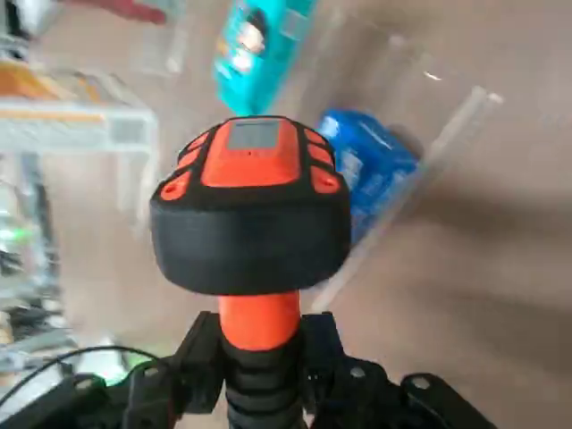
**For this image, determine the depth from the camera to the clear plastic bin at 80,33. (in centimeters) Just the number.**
75.1

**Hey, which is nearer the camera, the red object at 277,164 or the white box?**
red object

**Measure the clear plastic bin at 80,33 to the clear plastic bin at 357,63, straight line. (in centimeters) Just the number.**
72.9

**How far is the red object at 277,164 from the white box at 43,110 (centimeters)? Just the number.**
24.2

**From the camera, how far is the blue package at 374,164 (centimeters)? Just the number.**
24.5

